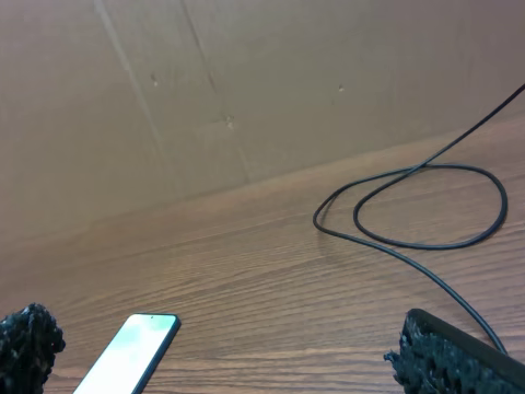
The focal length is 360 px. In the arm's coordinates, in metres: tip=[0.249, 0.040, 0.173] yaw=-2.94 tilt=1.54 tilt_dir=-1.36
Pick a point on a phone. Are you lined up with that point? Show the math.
Phone: at (123, 368)
Going straight down, the gripper lands: below the picture
Error right in the picture ≈ -0.183 m
Error up in the picture ≈ 0.167 m
Picture right, in the arm's axes = (cos(yaw), sin(yaw)) = (cos(-2.94), sin(-2.94)) = (-0.980, -0.200)
Picture up, in the arm's axes = (-sin(yaw), cos(yaw)) = (0.200, -0.980)
Move = error right × picture right + error up × picture up = -0.183 × (-0.980, -0.200) + 0.167 × (0.200, -0.980) = (0.213, -0.127) m
New position = tip + move = (0.249, 0.040) + (0.213, -0.127) = (0.462, -0.087) m
Distance to move = √(0.213² + (-0.127)²) = 0.248 m
Lined up (within 0.02 m)? 0.248 ≥ 0.02, so no
